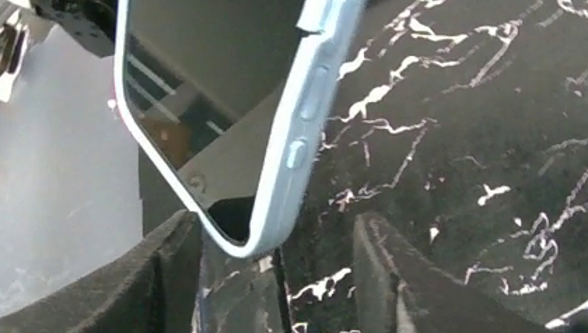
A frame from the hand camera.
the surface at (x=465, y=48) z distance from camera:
33 cm.
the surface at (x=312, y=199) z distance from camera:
36 cm.
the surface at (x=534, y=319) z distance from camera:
25 cm.
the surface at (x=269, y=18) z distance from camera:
11 cm.
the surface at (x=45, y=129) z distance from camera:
67 cm.
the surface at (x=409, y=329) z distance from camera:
8 cm.
